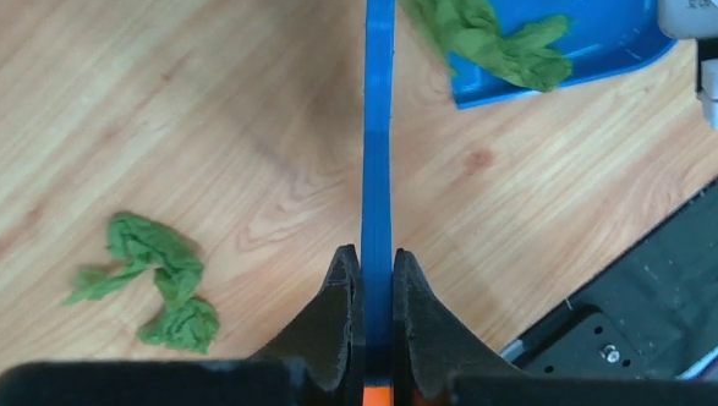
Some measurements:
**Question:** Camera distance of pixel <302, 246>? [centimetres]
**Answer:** 28.5

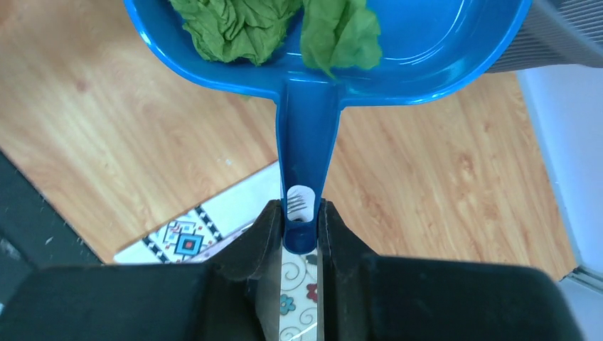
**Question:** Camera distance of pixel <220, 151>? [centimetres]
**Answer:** 42.1

